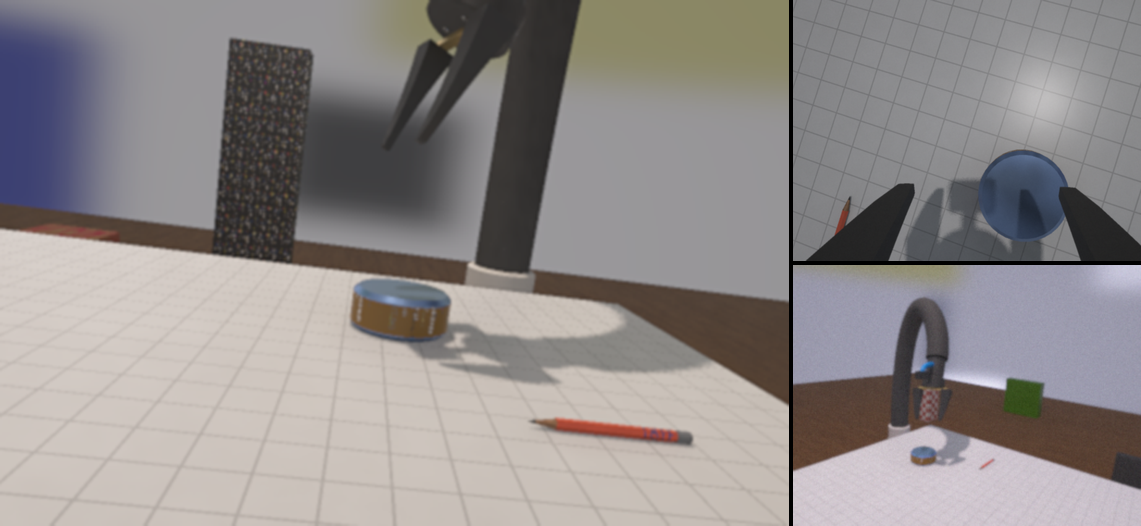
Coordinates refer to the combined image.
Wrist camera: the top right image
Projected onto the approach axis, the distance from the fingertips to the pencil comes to 12.0 centimetres.
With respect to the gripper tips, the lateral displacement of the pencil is 15.9 centimetres left.
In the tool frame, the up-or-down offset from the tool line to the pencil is 12.3 centimetres down.
